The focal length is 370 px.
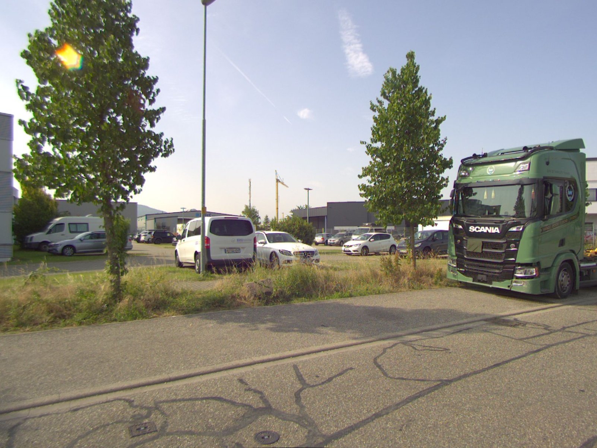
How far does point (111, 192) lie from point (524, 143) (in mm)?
10041

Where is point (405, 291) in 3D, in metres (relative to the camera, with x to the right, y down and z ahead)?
(2.62, 1.58, 9.05)

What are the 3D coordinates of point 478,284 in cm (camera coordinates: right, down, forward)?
(491, 159, 1007)

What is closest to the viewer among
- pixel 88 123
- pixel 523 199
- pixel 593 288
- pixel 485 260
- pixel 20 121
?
pixel 20 121

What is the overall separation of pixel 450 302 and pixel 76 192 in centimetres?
739

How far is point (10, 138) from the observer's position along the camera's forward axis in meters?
17.6

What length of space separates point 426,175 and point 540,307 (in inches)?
170

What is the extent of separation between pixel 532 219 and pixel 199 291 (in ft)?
25.4

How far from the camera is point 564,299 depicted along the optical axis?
8.65 meters

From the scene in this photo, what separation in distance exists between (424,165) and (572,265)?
14.4 feet

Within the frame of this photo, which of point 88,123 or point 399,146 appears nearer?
point 88,123

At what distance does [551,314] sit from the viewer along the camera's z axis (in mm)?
7067

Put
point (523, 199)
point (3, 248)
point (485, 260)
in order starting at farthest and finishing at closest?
point (3, 248), point (485, 260), point (523, 199)

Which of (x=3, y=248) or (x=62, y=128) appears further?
(x=3, y=248)

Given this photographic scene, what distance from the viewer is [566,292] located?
31.2 feet

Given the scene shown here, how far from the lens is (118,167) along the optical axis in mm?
7424

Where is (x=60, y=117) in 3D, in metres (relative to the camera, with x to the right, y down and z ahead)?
(-4.08, -1.76, 6.26)

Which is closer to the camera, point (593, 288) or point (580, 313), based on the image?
point (580, 313)

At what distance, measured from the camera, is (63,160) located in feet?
21.6

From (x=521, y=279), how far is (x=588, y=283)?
4199mm

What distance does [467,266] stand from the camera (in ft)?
31.9

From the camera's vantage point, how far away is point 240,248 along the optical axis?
40.1 feet

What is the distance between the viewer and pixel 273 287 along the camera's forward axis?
26.1ft
